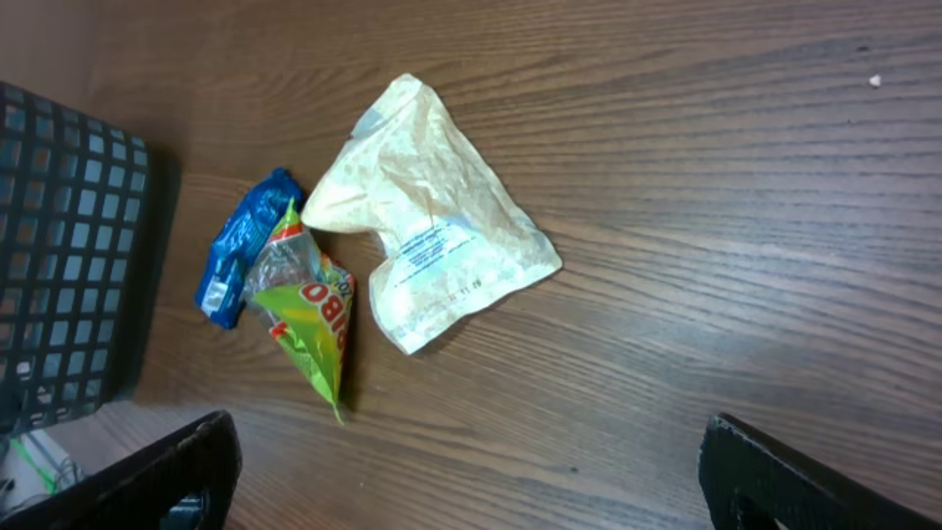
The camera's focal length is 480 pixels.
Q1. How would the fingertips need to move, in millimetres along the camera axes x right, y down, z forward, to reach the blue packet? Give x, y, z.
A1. (-215, -56, 358)

